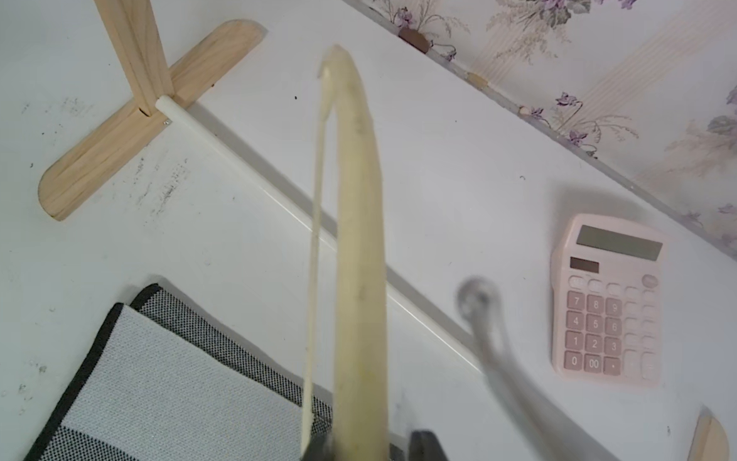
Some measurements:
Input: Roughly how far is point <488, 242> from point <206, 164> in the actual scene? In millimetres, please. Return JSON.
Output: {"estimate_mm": 270}
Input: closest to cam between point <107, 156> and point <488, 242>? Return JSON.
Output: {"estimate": "point <107, 156>"}
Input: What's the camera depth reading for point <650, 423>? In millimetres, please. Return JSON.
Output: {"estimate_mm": 415}
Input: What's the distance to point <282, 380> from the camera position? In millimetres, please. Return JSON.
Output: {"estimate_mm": 333}
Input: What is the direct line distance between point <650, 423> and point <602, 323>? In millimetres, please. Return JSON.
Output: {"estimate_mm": 106}
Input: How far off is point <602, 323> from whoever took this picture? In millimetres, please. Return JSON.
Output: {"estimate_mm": 405}
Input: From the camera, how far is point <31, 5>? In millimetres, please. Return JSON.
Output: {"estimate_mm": 354}
